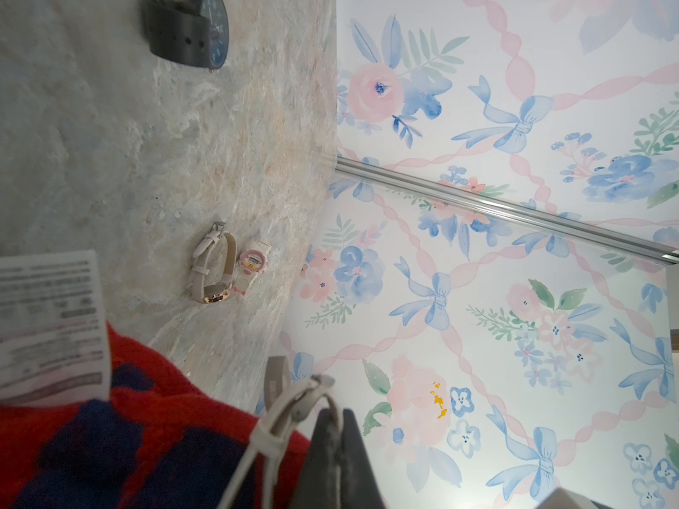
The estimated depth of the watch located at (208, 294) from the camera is 25.9 cm.
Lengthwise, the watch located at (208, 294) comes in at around 7.1 cm.
